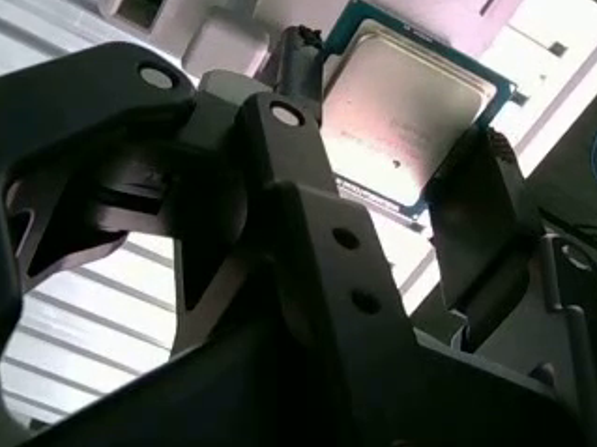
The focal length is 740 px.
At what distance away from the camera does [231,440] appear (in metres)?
0.070

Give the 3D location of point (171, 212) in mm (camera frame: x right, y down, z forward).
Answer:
(-19, -2, 111)

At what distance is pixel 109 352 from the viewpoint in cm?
61.4

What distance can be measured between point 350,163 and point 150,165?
0.052m

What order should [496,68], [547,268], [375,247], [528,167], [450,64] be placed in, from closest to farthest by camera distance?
1. [375,247]
2. [547,268]
3. [450,64]
4. [496,68]
5. [528,167]

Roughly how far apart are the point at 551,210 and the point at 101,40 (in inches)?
50.01

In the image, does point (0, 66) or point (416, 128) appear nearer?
point (416, 128)

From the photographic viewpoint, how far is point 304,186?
3.81 inches

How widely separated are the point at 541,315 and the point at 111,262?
48.6cm

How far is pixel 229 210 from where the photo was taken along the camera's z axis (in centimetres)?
10.8

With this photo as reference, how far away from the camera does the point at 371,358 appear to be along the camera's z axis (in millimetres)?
75

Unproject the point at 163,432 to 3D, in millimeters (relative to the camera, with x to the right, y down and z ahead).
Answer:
(-12, 18, 68)

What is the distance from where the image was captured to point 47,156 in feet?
0.287

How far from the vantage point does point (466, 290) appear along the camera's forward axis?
132 millimetres

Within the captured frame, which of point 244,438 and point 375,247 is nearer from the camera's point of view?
point 244,438

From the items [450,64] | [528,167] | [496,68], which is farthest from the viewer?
[528,167]

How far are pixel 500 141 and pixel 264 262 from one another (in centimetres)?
7.1

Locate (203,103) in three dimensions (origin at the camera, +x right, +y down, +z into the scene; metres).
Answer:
(-0.015, -0.019, 0.116)

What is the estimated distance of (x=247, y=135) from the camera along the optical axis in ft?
0.349

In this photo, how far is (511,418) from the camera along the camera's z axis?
84 mm

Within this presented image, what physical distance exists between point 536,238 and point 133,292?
48.5 centimetres

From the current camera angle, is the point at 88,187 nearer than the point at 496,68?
Yes

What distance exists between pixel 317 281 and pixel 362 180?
0.070 m
